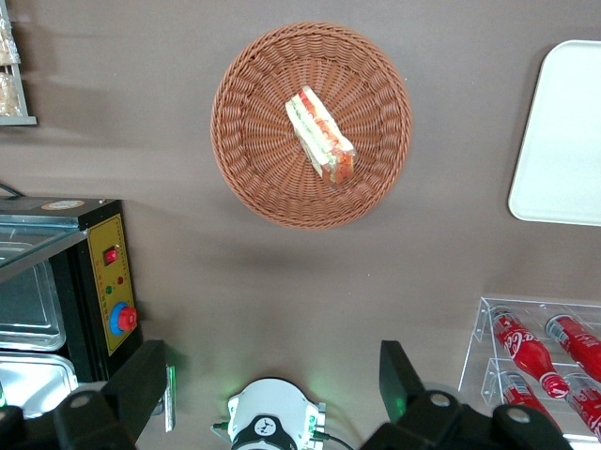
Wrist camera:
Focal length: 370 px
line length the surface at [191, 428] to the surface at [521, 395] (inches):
26
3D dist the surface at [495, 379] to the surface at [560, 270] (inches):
9
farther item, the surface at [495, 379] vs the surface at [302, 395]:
surface at [302, 395]
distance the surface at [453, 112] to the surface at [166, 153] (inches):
18
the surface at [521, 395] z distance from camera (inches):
22
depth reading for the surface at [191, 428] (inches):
32
